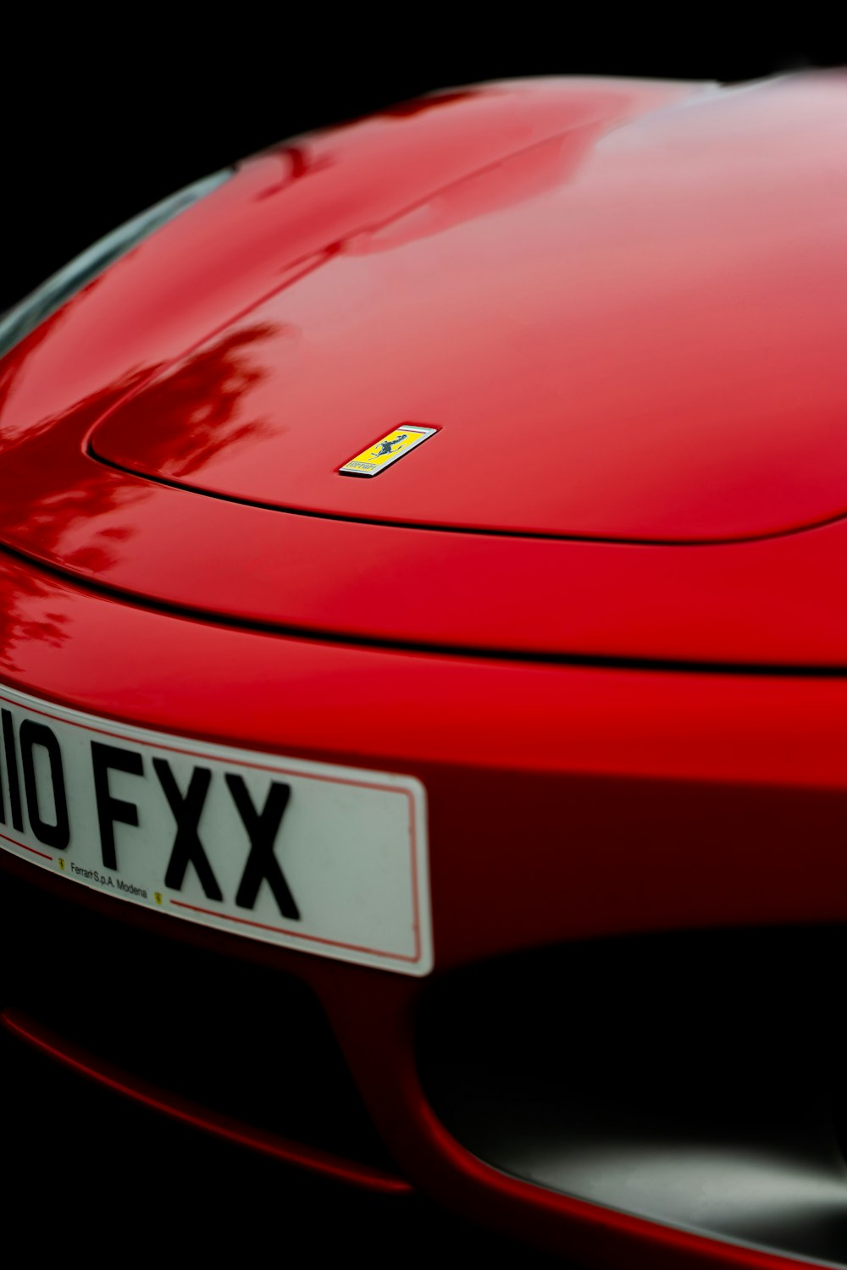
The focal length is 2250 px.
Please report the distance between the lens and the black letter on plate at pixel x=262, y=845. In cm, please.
approximately 127.8 cm
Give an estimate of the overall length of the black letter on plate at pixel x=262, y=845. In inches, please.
approximately 3.3 in
